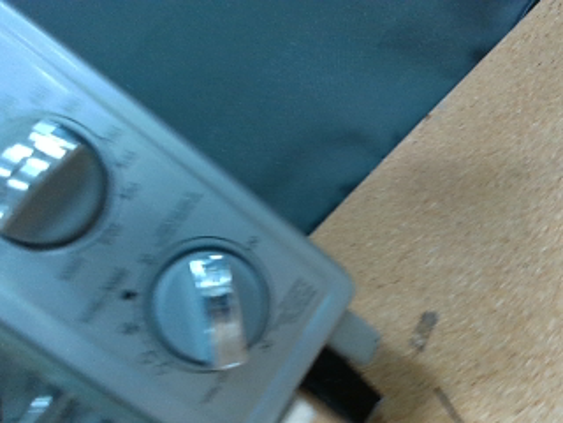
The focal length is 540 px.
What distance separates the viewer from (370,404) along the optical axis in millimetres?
261

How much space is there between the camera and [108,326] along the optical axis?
0.166 meters

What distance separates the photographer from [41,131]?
154 mm

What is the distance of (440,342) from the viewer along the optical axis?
10.04 inches

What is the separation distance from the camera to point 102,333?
0.165 metres

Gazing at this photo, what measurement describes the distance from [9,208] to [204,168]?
5.8cm

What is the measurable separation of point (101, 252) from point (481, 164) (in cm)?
24.0

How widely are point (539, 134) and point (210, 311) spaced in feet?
0.748

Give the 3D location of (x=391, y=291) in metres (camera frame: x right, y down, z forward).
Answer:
(0.058, 0.047, 0.311)

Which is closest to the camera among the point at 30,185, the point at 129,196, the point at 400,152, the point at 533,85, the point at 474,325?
the point at 30,185

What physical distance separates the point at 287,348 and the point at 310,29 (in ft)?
1.045

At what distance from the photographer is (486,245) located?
0.275m

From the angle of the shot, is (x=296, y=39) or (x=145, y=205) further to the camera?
(x=296, y=39)

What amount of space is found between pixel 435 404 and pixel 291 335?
0.089m

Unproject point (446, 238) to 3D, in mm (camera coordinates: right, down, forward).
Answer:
(88, 16, 305)

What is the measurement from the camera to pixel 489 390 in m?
0.217

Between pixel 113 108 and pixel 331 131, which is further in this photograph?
pixel 331 131

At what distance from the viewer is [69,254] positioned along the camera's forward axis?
0.533ft

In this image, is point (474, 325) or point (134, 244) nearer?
point (134, 244)

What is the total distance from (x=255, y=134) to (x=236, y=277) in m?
0.282

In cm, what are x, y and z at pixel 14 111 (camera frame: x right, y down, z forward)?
(-8.2, -2.9, 16.1)

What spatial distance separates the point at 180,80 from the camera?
0.429 metres

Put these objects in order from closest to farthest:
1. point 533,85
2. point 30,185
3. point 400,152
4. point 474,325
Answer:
point 30,185
point 474,325
point 533,85
point 400,152
